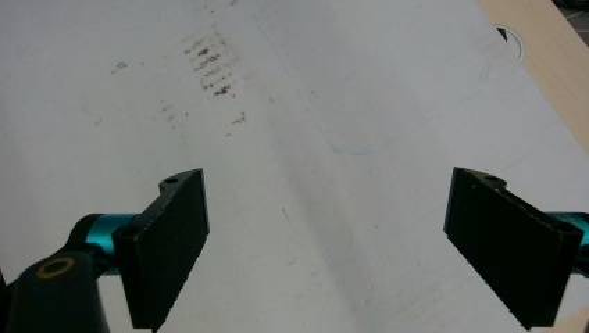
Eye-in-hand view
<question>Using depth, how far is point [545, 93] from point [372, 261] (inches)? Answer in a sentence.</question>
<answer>In the real scene, point [545, 93] and point [372, 261] are separated by 9.7 in, point to point.</answer>
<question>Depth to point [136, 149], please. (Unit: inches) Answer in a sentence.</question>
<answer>In this image, the depth of point [136, 149] is roughly 10.9 in.</answer>
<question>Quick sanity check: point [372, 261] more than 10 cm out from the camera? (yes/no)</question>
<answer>Yes.</answer>
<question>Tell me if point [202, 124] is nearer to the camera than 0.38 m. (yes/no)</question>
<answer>Yes.</answer>
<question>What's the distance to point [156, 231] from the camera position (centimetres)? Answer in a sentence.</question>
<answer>The distance from the camera to point [156, 231] is 6.8 cm.</answer>
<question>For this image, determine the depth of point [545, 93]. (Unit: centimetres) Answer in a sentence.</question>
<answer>Measured from the camera, point [545, 93] is 30.3 cm away.</answer>
